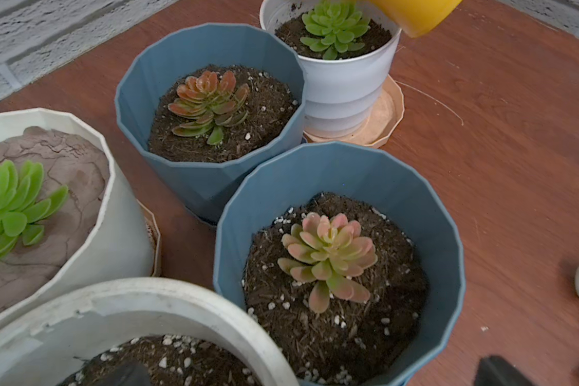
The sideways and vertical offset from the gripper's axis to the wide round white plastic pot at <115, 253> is 5 in left and 2 in down.
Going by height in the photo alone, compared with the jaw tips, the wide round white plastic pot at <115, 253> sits higher.
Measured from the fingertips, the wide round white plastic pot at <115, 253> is 7 in away.
